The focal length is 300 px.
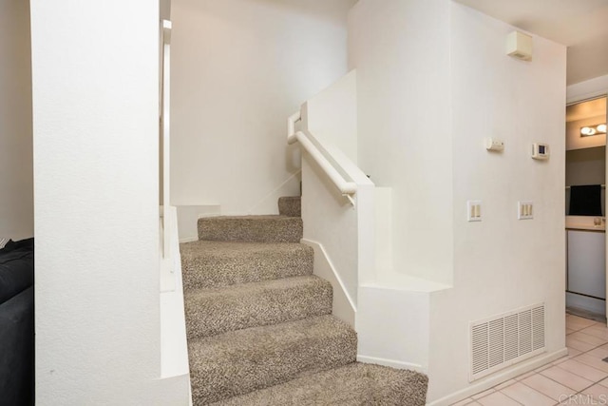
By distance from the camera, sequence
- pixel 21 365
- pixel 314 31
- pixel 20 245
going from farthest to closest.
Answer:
pixel 314 31 > pixel 20 245 > pixel 21 365

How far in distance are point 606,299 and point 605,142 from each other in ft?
5.35

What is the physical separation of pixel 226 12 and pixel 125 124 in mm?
2818

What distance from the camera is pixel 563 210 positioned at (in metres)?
2.32

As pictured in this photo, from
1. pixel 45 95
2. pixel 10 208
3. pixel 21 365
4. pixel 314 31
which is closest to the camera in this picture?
pixel 45 95

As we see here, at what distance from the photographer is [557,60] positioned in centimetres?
224

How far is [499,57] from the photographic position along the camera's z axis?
1.96 meters

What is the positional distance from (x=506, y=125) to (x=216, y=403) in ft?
7.57

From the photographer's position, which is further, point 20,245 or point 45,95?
point 20,245

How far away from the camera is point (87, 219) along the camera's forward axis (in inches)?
32.2

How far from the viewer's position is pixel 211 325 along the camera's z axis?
66.1 inches

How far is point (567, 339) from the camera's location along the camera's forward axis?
258 centimetres

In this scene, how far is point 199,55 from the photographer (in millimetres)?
2988

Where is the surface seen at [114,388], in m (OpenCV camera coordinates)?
(-0.53, 0.51, 0.84)

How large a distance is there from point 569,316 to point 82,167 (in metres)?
4.28

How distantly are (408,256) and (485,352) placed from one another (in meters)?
0.73

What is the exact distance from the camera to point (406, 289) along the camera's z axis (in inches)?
66.9

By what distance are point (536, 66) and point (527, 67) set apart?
0.35 ft

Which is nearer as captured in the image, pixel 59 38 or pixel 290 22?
pixel 59 38

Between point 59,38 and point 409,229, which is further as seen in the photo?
point 409,229

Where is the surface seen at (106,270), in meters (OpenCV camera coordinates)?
(-0.54, 0.19, 0.84)

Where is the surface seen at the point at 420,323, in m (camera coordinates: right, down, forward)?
(0.63, 0.66, 1.66)

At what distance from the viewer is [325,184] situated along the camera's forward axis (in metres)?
2.16
